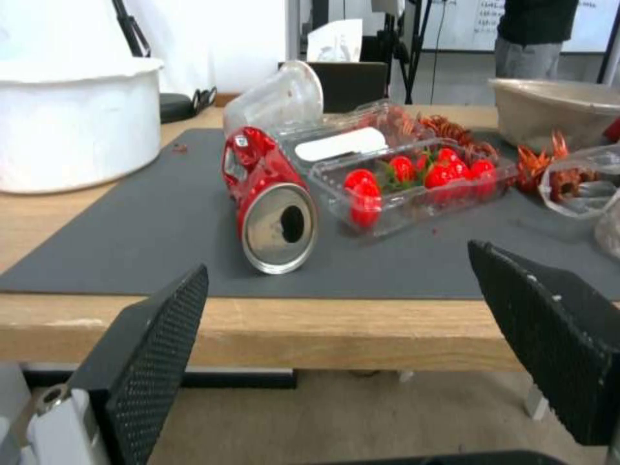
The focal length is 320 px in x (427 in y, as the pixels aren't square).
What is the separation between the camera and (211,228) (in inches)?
11.03

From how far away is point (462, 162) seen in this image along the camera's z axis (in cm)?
33.2

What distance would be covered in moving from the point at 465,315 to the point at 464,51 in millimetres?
2875

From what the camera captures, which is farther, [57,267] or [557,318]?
[57,267]

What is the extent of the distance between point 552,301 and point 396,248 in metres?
0.175

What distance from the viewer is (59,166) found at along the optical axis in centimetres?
32.4

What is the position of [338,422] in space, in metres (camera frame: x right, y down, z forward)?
(0.091, 0.461, 1.041)

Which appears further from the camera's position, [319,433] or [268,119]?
[319,433]

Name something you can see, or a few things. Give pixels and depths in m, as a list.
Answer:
- crushed can (271, 201): 0.206 m

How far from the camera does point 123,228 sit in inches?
10.96

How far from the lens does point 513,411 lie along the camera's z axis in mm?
1077

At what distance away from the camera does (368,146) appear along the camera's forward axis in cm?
39.8

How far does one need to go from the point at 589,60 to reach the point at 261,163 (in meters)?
3.828

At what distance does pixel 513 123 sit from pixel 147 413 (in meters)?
0.543

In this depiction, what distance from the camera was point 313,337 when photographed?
185mm

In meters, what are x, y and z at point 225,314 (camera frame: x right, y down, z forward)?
(-0.053, 0.036, 0.196)

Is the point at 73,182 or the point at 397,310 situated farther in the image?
the point at 73,182

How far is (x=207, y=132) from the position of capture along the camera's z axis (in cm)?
54.5
